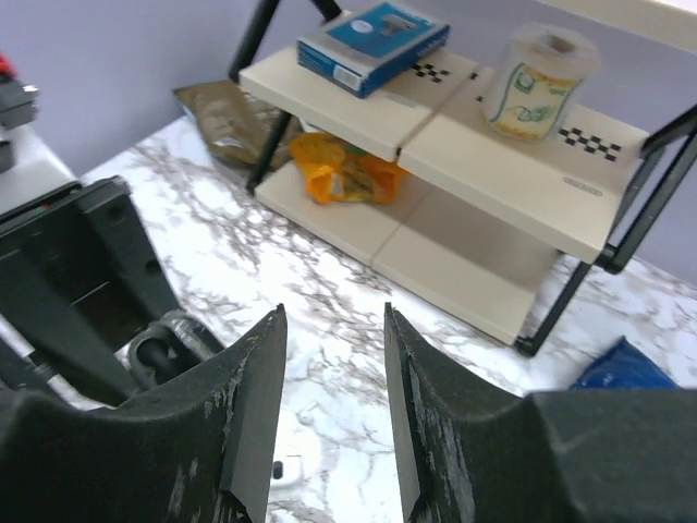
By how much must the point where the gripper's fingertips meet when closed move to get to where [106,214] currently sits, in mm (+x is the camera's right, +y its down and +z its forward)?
(-108, -43, 49)

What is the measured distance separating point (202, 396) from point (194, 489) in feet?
0.055

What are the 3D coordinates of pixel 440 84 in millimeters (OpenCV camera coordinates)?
(118, -238, 565)

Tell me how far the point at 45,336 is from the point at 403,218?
563 millimetres

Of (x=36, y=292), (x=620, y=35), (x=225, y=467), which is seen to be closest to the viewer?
(x=225, y=467)

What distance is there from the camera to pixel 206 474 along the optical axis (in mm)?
69

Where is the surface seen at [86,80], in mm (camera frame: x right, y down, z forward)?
(-432, -300, 689)

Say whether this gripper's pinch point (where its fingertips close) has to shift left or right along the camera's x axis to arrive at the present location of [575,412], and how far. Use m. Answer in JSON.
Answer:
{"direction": "right", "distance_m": 0.023}

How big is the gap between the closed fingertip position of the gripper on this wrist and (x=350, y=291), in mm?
487

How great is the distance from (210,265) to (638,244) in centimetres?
54.3

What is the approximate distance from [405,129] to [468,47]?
0.294m

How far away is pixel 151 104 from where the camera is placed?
0.813 meters

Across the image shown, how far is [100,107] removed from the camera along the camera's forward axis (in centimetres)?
73.3

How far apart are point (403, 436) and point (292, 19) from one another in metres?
0.931

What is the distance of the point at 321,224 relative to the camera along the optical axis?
26.44 inches

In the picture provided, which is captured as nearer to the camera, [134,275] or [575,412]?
[575,412]

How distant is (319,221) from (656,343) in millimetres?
536

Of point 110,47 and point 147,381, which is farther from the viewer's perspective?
point 110,47

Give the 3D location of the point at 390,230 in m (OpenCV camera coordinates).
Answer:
(0.062, -0.053, 0.678)

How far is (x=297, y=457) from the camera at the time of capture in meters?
0.495

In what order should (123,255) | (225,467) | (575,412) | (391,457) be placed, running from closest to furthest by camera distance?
(575,412) < (225,467) < (123,255) < (391,457)

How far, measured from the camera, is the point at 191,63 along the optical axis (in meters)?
0.840

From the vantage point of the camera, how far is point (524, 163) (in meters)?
0.486

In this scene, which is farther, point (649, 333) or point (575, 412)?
point (649, 333)

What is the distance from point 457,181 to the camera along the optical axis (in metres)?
0.455

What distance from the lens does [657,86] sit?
56.6 centimetres

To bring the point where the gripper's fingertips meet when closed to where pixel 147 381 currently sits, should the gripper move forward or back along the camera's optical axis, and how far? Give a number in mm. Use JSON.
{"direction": "forward", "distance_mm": 53}
